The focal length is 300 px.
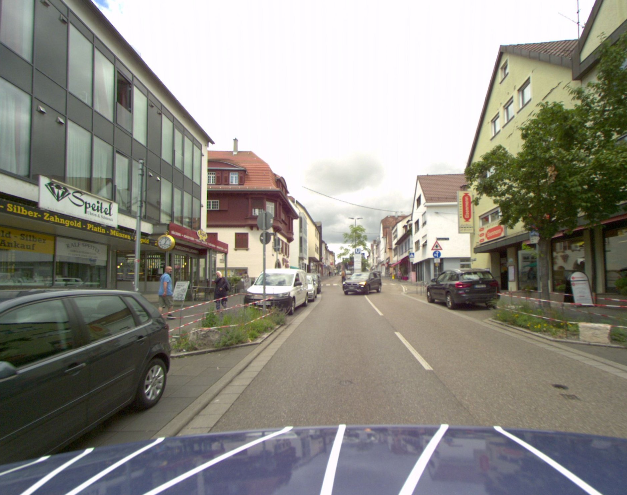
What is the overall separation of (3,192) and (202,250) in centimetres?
1160

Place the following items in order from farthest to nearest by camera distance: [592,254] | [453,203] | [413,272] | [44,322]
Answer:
[413,272] → [453,203] → [592,254] → [44,322]

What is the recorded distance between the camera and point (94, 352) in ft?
10.9

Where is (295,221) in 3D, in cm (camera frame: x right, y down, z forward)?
(-225, -365, 4599)

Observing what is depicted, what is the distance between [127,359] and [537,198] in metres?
8.18

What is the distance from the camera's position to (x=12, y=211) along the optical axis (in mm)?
8684

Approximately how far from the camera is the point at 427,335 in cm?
775

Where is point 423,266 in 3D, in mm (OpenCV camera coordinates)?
(13590, 2375, 35578)

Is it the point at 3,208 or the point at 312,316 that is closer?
the point at 3,208

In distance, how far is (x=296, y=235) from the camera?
45707 mm

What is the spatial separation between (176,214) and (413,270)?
1375 inches

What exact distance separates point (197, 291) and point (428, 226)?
24.2m

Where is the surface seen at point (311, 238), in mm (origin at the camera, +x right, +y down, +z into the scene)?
(106, -1569, 60861)

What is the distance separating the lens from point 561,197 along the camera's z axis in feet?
19.1

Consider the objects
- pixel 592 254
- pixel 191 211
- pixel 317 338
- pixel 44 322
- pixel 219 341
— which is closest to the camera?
pixel 44 322

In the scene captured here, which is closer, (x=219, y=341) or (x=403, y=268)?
(x=219, y=341)

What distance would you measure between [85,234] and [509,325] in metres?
13.5

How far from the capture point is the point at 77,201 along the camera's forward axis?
1090cm

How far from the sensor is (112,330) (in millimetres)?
3470

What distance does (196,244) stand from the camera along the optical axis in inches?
731

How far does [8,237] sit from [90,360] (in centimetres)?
990

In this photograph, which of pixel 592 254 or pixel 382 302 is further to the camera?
pixel 382 302

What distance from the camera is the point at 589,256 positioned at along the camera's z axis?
10.3m
